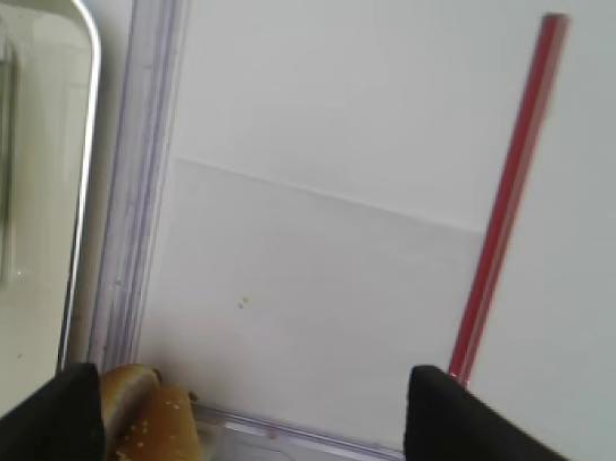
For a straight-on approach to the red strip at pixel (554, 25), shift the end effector 5.0 in to the right and 3.1 in up.
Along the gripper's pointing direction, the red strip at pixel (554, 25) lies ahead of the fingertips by 6.2 in.
